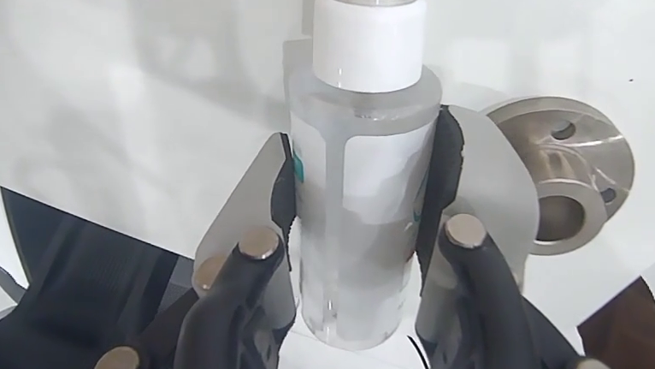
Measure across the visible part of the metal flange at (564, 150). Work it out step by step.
True size ≈ 4.4 cm
Opposite edges: (546, 96), (594, 237)
Size in pixels = sqrt((594 - 546)^2 + (237 - 96)^2) = 149 px
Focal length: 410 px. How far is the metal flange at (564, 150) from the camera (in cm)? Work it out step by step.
Depth = focal length * true size / size in pixels = 410 * 4.4 / 149 = 12.1 cm
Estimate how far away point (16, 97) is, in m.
0.154
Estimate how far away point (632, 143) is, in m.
0.124
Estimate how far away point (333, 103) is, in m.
0.096
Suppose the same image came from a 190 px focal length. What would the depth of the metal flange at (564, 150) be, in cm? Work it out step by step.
Depth = focal length * true size / size in pixels = 190 * 4.4 / 149 = 5.6 cm
